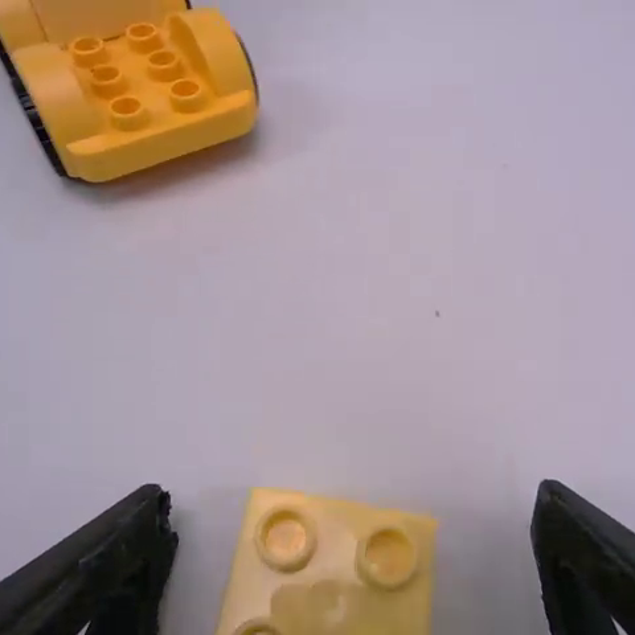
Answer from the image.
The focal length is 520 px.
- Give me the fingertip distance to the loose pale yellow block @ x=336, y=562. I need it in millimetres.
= 14
